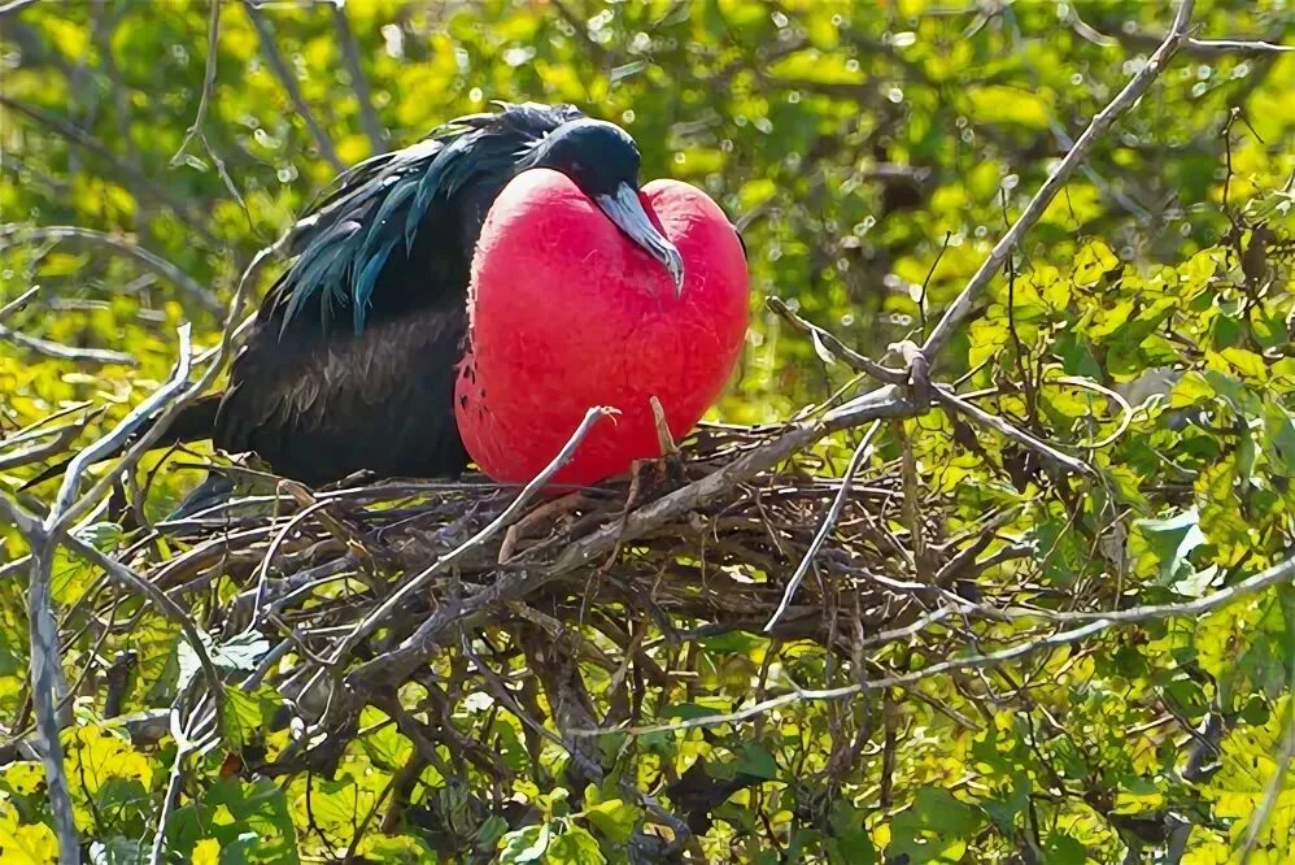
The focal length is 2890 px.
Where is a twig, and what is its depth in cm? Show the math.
Position in the image: (623, 533)
Endpoints: (347, 677), (895, 396)
Span in pixels = sqrt((895 - 347)^2 + (677 - 396)^2) = 616 px
Real span: about 39.5 cm
Distance from the camera = focal length * real span / span in pixels = 2890 * 39.5 / 616 = 185.3 cm
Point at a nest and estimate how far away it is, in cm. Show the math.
Position in the image: (563, 603)
Endpoints: (96, 603), (1017, 590)
Span in pixels = sqrt((1017 - 96)^2 + (603 - 590)^2) = 921 px
Real span: about 61.7 cm
Distance from the camera = focal length * real span / span in pixels = 2890 * 61.7 / 921 = 193.6 cm
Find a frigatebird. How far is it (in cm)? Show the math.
Position in the image: (417, 331)
Endpoints: (33, 482), (733, 233)
Span in pixels = sqrt((733 - 33)^2 + (482 - 233)^2) = 743 px
Real span: about 56.9 cm
Distance from the camera = focal length * real span / span in pixels = 2890 * 56.9 / 743 = 221.3 cm
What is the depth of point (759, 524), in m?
1.939
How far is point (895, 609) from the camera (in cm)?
193.9
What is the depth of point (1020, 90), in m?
2.816
